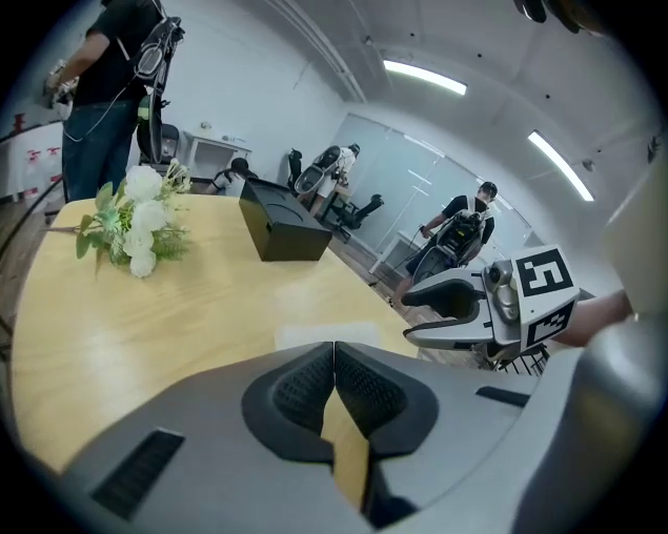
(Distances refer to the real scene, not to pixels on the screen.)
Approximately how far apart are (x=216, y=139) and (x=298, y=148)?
76.46 inches

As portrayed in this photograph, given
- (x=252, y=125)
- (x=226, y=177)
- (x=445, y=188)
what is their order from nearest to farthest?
(x=226, y=177) < (x=252, y=125) < (x=445, y=188)

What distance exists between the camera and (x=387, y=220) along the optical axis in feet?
10.51

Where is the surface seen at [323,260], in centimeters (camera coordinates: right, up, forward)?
(-2.7, 1.7, 39.9)

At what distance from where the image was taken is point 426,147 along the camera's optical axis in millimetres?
2545

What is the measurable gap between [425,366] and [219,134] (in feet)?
10.01

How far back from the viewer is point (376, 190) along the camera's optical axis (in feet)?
10.35

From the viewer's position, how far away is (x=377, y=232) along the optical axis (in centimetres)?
335.4

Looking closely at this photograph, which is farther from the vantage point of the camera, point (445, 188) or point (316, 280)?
point (445, 188)

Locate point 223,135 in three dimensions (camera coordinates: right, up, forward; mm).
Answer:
(-1665, 1982, 1689)

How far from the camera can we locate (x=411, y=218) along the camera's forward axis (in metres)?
3.00

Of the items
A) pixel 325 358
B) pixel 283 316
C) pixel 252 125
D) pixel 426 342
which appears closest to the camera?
pixel 325 358

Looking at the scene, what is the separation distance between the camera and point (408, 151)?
2.71m

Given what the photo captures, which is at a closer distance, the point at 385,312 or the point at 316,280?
the point at 316,280

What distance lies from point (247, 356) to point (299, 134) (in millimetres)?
3930

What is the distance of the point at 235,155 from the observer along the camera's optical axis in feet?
6.67

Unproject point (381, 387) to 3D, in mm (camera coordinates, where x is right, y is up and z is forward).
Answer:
(21, -55, 61)

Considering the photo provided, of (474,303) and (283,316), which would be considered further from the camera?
(283,316)

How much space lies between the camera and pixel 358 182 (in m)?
3.26

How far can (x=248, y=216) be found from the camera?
1.074 ft

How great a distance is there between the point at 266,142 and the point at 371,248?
3068 mm

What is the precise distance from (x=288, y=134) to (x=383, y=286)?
11.307 feet

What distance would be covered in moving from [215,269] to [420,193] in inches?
140.68
